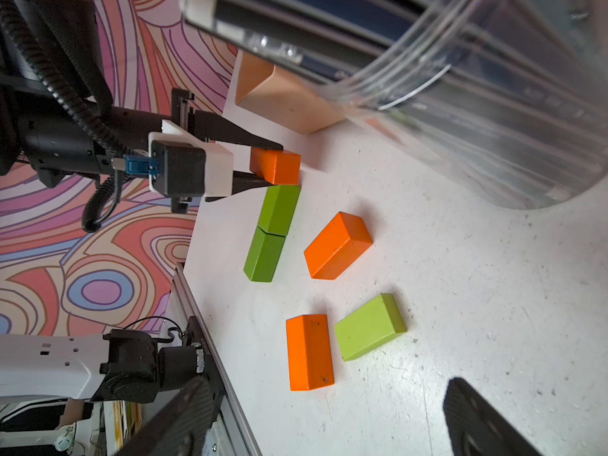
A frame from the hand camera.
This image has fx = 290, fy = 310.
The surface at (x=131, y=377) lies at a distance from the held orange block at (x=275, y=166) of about 0.360 m.
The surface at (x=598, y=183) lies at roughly 0.134 m from the camera.
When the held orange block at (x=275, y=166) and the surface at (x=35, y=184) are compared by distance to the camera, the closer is the held orange block at (x=275, y=166).
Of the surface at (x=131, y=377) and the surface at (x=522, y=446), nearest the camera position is the surface at (x=522, y=446).
